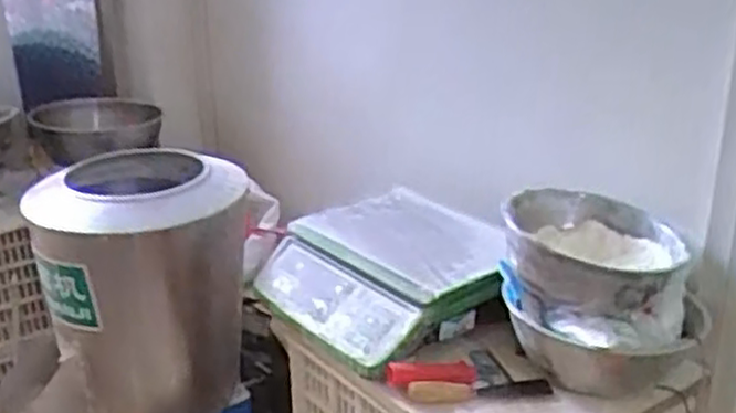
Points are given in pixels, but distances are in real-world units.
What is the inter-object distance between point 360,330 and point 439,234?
0.21 meters

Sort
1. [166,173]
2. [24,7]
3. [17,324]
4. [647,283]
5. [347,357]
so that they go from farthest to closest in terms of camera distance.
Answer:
[24,7] > [17,324] > [166,173] > [347,357] > [647,283]

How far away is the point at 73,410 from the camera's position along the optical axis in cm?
137.9

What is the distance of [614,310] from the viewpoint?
3.190ft

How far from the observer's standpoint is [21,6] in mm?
1693

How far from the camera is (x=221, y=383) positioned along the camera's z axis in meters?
1.50

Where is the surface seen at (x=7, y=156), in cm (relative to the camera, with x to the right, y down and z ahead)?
(-72.0, -10.0, 167.4)

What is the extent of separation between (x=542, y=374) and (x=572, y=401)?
59 millimetres

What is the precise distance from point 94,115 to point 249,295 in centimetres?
46.6

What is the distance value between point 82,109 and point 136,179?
0.40m

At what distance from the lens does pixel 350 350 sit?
109.5cm

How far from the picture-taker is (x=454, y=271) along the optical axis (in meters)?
1.11

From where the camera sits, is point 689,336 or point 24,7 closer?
point 689,336

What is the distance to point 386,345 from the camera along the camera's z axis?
1.07 meters

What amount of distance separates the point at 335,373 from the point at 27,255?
0.60 m

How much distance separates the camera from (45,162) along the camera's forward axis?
1.67 meters

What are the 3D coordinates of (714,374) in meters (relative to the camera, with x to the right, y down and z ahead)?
(0.478, 0.233, 1.165)

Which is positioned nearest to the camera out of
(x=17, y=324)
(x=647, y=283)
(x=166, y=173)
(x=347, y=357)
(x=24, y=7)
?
(x=647, y=283)

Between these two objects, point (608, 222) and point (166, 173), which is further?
point (166, 173)

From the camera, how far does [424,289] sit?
1059 millimetres

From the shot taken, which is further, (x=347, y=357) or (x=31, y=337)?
(x=31, y=337)

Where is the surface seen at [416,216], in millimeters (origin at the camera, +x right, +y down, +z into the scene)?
(70, 15, 1232)

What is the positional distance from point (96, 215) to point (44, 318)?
0.41m
